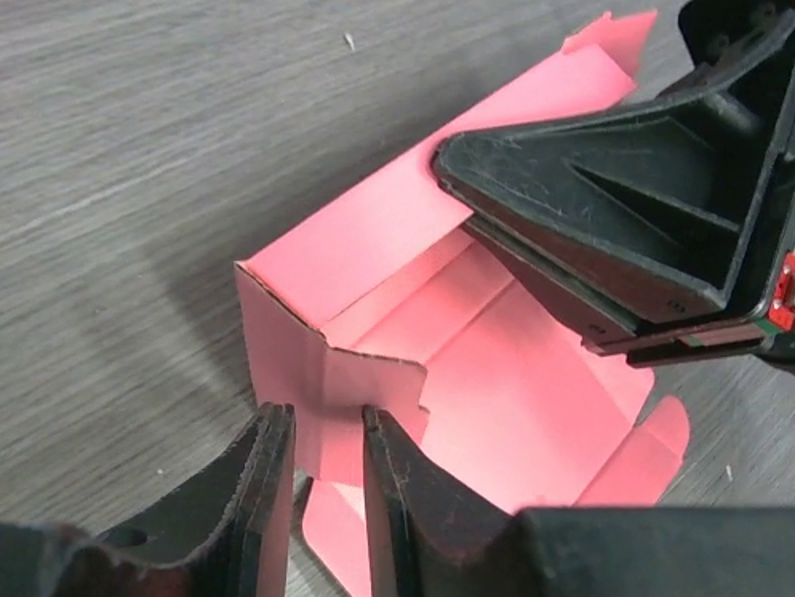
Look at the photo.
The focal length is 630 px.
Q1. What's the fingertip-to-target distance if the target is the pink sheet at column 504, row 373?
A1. 12 cm

